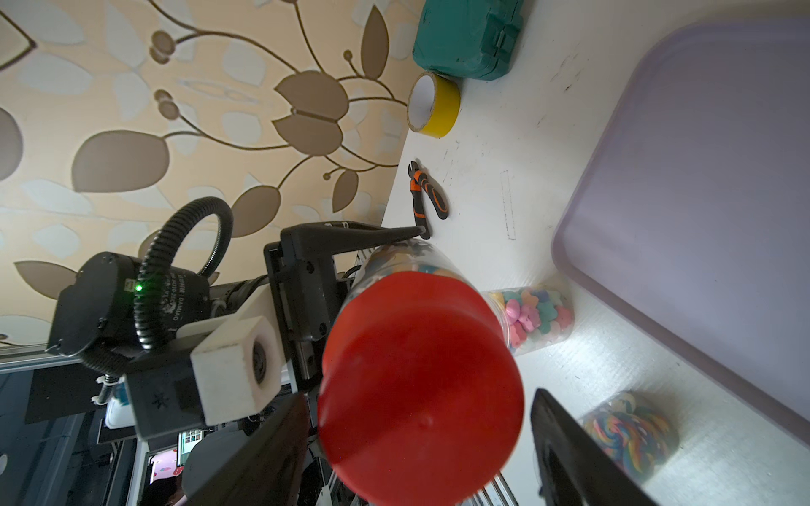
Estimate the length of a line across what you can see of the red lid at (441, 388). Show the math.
Physical size ≈ 5.7 cm
Opposite edges: (321, 388), (522, 388)
Apparent size = 522 - 321 = 201 px
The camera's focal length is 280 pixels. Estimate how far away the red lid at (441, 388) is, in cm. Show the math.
Distance from the camera = focal length × physical size / apparent size = 280 × 5.7 / 201 = 7.9 cm
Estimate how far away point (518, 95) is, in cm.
36.5
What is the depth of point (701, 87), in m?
0.221
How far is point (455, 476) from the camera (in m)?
0.083
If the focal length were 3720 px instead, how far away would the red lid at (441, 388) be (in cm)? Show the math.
Distance from the camera = focal length × physical size / apparent size = 3720 × 5.7 / 201 = 105.5 cm
